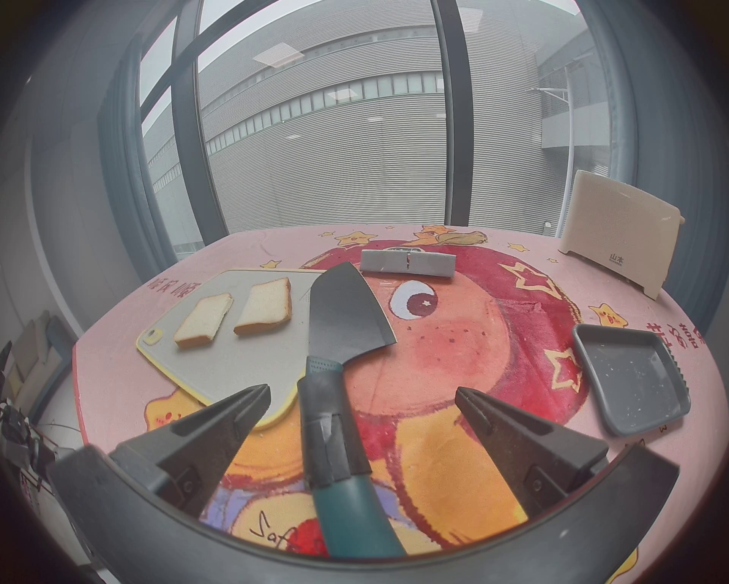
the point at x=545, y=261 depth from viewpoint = 25.6 centimetres
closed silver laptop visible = nope
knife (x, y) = x=348, y=312
